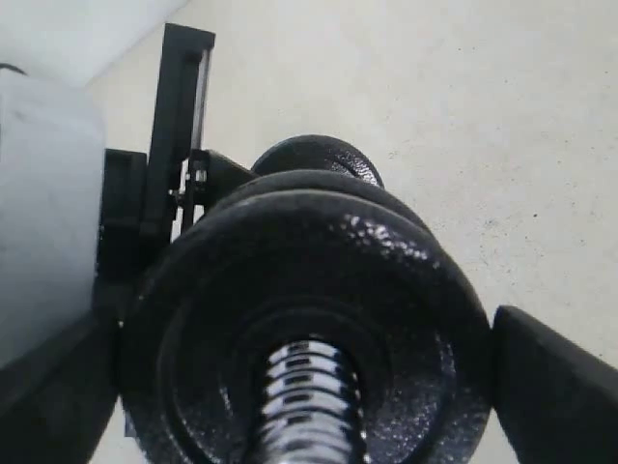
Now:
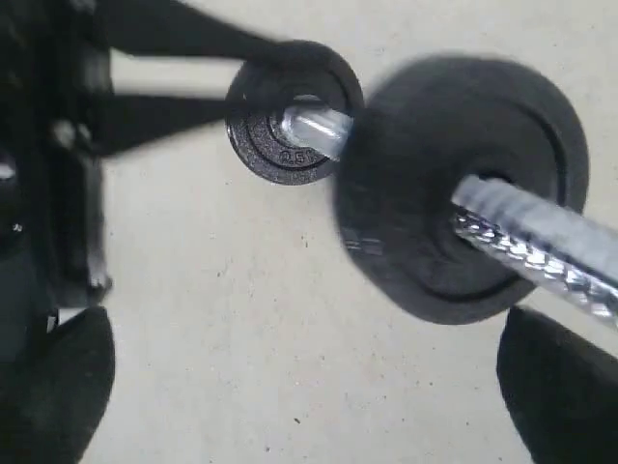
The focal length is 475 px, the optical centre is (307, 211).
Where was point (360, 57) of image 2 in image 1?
[382, 151]
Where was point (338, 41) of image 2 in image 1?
[360, 134]
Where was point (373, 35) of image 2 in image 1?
[394, 131]
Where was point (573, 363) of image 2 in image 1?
on the gripper
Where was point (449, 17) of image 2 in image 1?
[466, 120]
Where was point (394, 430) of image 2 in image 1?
out of view
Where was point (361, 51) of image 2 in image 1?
[382, 146]
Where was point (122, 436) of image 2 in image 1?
out of view
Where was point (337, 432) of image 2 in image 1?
out of view
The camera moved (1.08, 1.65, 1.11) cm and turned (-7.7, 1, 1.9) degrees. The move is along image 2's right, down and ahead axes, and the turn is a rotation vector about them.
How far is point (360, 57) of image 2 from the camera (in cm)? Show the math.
Match in image 1: (382, 151)
Lens distortion: small
With the camera's turn undone = (382, 151) rotated by (7.7, -1, -1.9) degrees = (372, 82)
Disparity in y = 82 - 57 = 25 px
Pixels from centre = 82 - 211 = -129 px
Depth = (focal length * move down - pixels from centre * move ahead) / disparity = (475 * 1.65 - (-129) * 1.11) / 25 = (783.75 - (-143.19)) / 25 = 926.94 / 25 = 37.1 cm
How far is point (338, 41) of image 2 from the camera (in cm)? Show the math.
Match in image 1: (360, 134)
Lens distortion: small
With the camera's turn undone = (360, 134) rotated by (7.7, -1, -1.9) degrees = (349, 65)
Disparity in y = 65 - 41 = 24 px
Pixels from centre = 65 - 211 = -146 px
Depth = (focal length * move down - pixels from centre * move ahead) / disparity = (475 * 1.65 - (-146) * 1.11) / 24 = (783.75 - (-162.06)) / 24 = 945.81 / 24 = 39.4 cm
